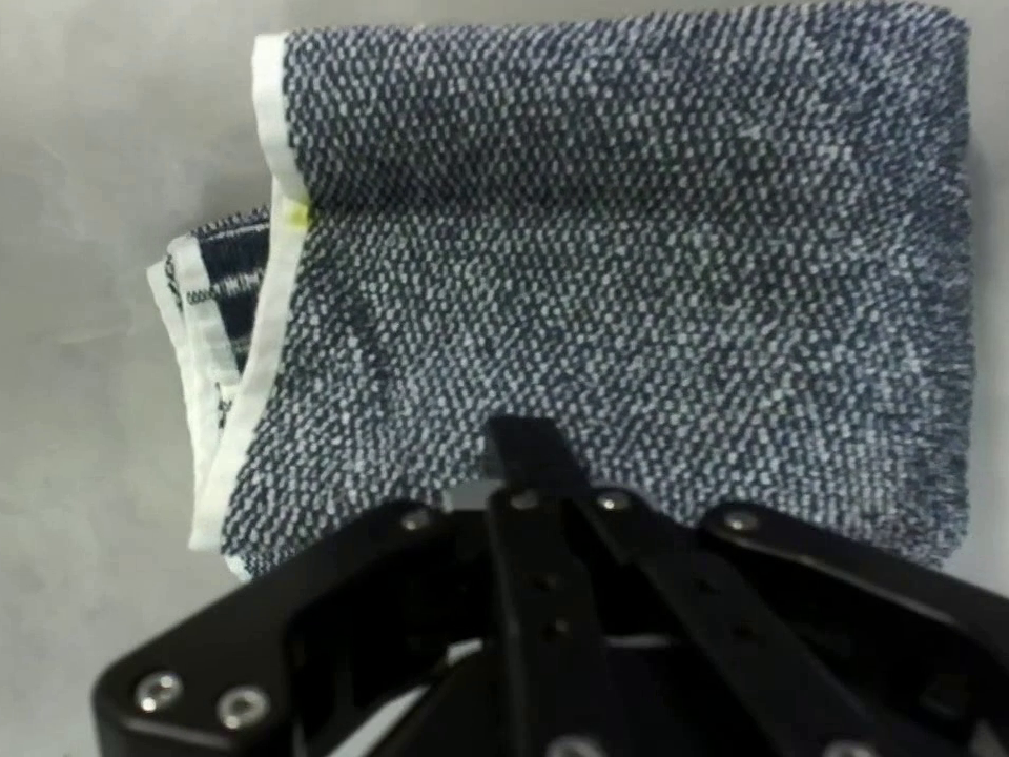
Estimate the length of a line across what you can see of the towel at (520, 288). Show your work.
Real size ~ 24.1 cm
Opposite edges: (156, 293), (970, 282)
Size in the image = sqrt((970 - 156)**2 + (293 - 282)**2) = 814 px
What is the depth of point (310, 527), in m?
0.22
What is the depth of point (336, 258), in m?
0.21
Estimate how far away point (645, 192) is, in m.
0.19
